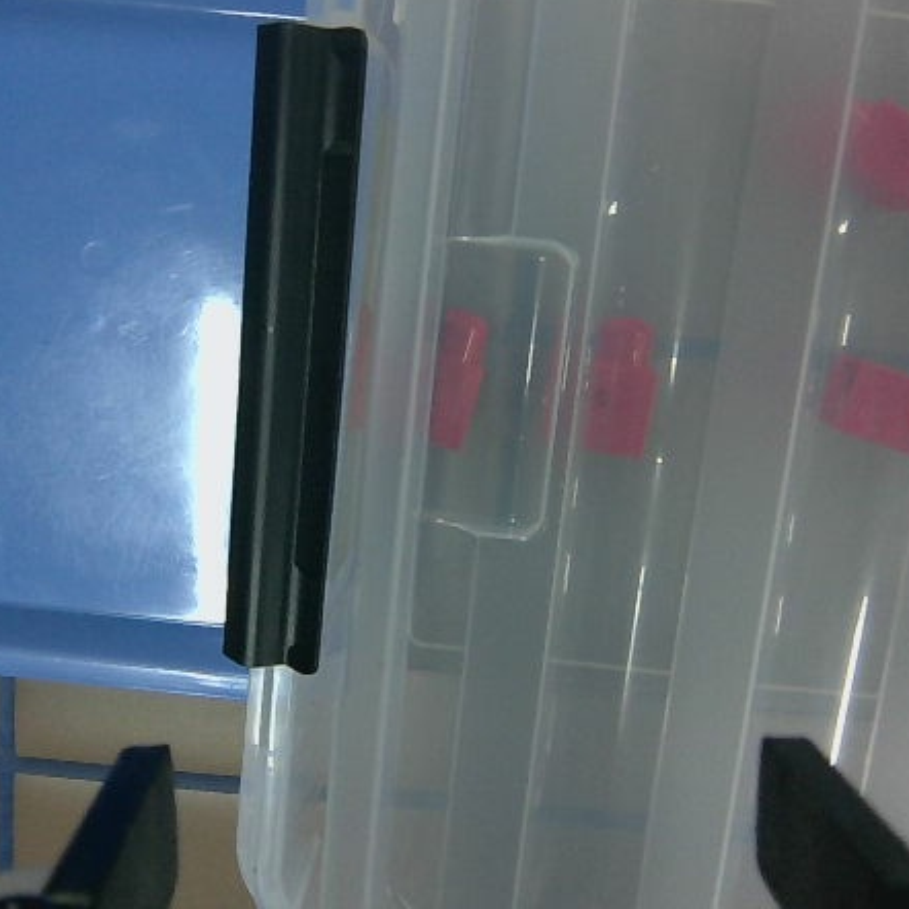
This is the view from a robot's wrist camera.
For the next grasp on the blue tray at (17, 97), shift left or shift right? left
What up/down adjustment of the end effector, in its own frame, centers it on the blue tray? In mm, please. 169 up
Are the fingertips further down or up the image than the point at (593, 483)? down
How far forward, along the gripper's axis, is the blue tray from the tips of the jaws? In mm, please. 280
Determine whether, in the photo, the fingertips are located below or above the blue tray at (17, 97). below
